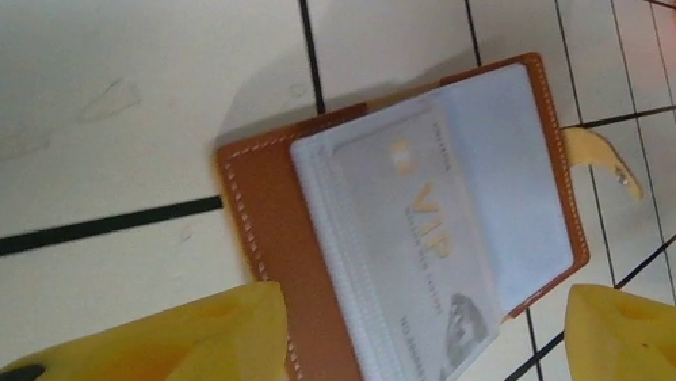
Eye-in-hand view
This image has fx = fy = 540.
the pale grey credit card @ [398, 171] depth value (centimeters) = 18
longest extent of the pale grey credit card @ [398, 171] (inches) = 3
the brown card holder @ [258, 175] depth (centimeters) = 15
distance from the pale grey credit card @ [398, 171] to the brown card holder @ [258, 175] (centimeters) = 5
